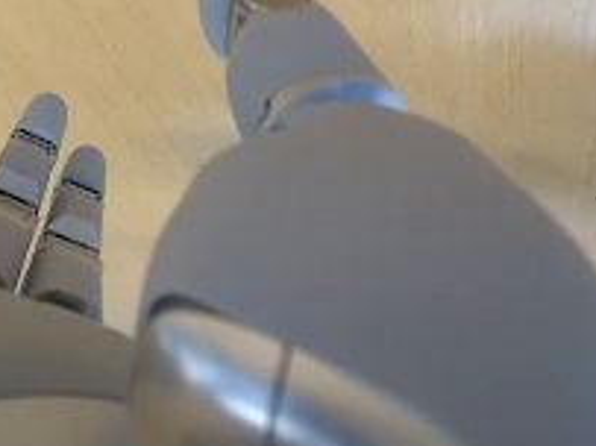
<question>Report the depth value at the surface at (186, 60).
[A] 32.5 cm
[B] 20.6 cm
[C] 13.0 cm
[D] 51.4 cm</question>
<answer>[A]</answer>
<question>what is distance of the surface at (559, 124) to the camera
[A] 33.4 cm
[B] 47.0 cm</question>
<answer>[A]</answer>
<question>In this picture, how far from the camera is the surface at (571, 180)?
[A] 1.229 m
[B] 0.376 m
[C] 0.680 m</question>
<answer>[B]</answer>
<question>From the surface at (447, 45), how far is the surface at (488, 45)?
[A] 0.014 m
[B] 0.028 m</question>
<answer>[A]</answer>
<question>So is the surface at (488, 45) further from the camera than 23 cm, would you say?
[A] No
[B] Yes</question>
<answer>[B]</answer>
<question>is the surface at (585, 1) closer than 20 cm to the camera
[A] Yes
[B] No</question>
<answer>[B]</answer>
